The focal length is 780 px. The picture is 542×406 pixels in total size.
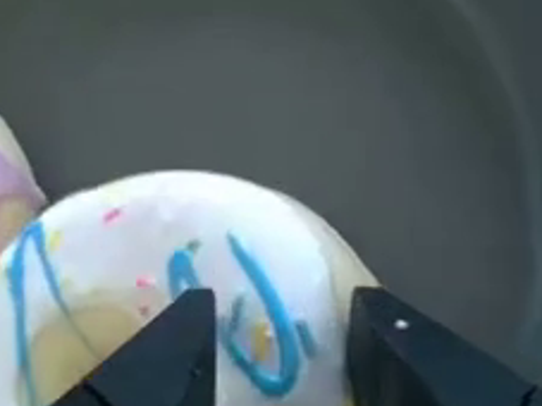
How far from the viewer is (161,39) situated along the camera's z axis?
178mm

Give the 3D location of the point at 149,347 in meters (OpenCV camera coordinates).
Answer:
(-0.013, 0.015, 0.081)

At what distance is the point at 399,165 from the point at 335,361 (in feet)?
0.16

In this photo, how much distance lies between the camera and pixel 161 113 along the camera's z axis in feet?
0.56

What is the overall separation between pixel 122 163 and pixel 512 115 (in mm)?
82

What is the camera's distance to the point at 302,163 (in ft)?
0.51

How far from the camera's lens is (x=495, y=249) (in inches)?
5.20

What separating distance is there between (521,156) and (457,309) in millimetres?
28

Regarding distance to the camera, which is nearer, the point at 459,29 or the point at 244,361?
the point at 244,361

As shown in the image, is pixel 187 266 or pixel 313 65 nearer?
pixel 187 266

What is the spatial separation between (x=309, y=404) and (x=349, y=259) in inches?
0.95

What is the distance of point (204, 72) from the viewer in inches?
6.72

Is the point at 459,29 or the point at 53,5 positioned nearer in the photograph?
the point at 459,29

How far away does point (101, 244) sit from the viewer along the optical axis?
12.4cm

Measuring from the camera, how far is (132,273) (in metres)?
0.12

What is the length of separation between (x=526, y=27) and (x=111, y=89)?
92 mm

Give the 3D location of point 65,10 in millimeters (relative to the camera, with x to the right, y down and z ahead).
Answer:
(-51, -48, 189)

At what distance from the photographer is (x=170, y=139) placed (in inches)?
6.62

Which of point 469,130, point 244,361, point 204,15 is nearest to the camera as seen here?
point 244,361

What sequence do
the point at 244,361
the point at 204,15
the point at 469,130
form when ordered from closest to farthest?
1. the point at 244,361
2. the point at 469,130
3. the point at 204,15

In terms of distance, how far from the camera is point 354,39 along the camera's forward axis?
157mm

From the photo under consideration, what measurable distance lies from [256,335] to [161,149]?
68 mm

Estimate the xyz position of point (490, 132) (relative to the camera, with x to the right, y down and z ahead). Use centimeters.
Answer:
(3.8, -1.2, 13.8)
